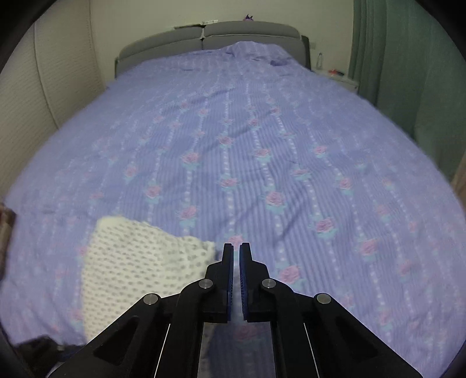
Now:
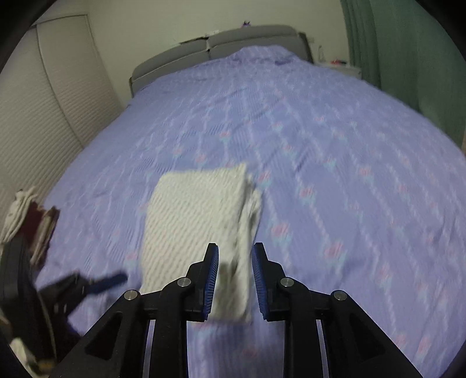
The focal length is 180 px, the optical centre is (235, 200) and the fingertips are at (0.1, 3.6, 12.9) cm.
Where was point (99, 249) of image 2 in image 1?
[46, 286]
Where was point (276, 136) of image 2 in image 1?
[261, 172]
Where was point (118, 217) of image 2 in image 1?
[60, 252]
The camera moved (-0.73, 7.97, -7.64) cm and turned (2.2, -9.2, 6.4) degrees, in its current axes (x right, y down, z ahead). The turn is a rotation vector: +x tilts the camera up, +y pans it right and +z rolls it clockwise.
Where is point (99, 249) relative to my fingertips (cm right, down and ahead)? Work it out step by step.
Match in image 1: (46, 286)
Lens distortion: too large to triangulate
Estimated depth ~ 22.8 cm
Right of the camera ~ -22.7 cm
Down from the camera ~ 8.1 cm
Offset = (right, down, depth) - fingertips = (-22.7, 8.1, 22.8) - (0.1, 3.6, 12.9) = (-22.8, 4.5, 9.9) cm
Between the fingers? no
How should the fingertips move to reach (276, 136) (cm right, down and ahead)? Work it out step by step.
Match in image 1: (261, 172)
Lens distortion: too large to triangulate
Estimated depth ~ 30.0 cm
Right of the camera ~ 7.3 cm
Down from the camera ~ -11.4 cm
Offset = (right, down, depth) - fingertips = (7.3, -11.4, 30.0) - (0.1, 3.6, 12.9) = (7.2, -15.0, 17.1) cm
Between the fingers? no
